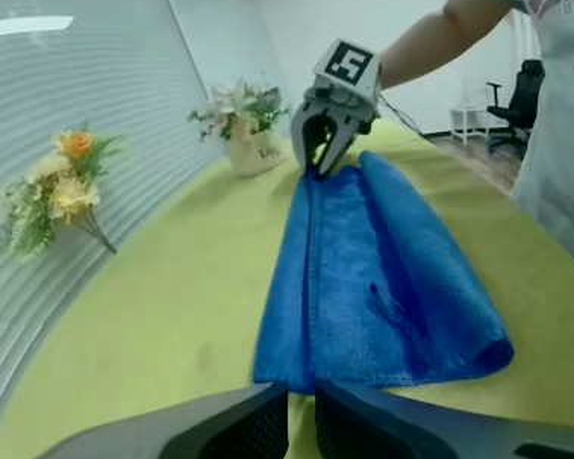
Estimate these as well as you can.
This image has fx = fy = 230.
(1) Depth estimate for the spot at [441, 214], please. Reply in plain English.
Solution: The depth is 0.19 meters.
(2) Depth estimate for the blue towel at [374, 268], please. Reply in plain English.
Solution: The depth is 0.16 meters.
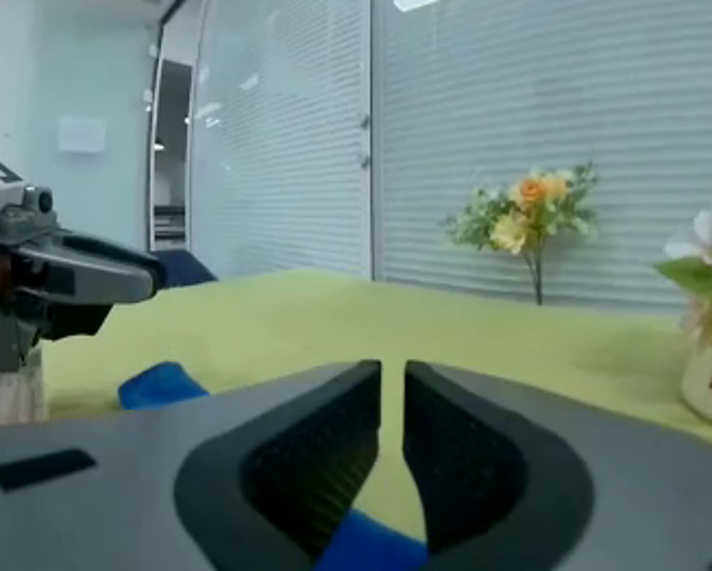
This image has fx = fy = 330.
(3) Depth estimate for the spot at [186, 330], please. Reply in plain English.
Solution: The depth is 0.47 meters.
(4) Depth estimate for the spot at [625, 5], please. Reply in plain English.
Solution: The depth is 0.30 meters.
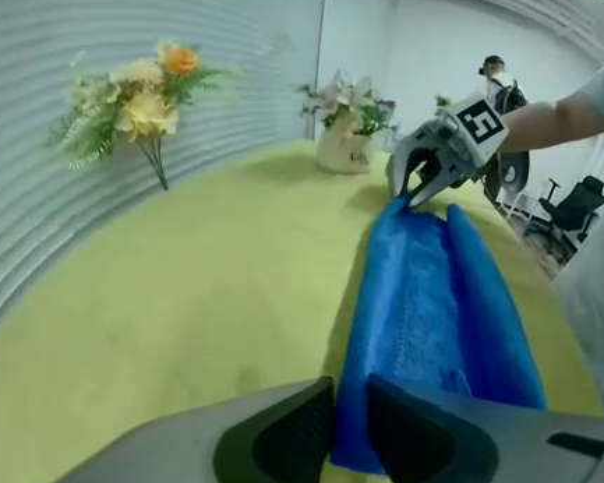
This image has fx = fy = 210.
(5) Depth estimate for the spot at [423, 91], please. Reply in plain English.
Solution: The depth is 2.10 meters.
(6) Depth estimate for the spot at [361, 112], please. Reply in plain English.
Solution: The depth is 0.34 meters.
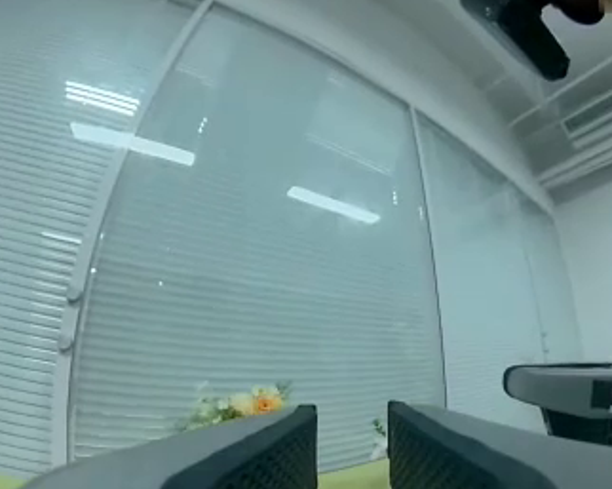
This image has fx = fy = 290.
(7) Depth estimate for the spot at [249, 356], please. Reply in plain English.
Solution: The depth is 0.65 meters.
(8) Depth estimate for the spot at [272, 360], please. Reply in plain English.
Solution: The depth is 0.67 meters.
